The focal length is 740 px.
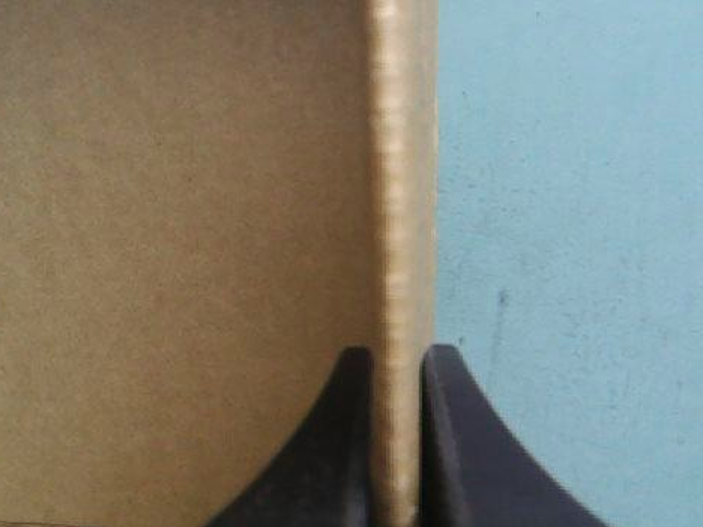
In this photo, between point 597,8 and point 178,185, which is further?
point 597,8

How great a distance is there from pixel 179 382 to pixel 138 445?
19mm

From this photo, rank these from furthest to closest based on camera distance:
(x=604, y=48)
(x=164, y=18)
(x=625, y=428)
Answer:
(x=604, y=48) > (x=625, y=428) > (x=164, y=18)

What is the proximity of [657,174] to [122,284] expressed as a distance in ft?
1.295

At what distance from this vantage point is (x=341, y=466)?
8.5 cm

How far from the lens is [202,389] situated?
0.593 feet

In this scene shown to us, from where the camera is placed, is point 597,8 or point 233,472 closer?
point 233,472

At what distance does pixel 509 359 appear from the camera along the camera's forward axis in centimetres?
44.2

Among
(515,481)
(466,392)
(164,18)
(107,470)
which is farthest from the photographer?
(107,470)

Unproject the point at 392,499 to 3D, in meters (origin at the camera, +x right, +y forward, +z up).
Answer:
(0.005, 0.094, -0.029)

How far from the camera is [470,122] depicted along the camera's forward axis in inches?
19.26

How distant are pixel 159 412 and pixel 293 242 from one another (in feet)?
0.175

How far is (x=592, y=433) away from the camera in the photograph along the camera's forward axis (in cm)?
42.8

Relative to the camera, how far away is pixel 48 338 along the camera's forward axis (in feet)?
0.603

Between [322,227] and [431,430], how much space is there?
0.267 feet

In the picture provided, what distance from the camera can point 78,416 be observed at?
0.187 metres

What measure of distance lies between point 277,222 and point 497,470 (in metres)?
0.097

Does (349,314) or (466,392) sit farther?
(349,314)

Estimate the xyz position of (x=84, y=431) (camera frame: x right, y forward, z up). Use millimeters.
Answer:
(-64, 188, -40)

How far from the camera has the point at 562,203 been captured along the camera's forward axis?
0.471 m

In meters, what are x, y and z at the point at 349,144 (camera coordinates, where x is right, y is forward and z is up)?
(-0.001, 0.163, 0.026)

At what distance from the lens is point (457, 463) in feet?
0.280

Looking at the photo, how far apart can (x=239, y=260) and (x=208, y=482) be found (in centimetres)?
5.5
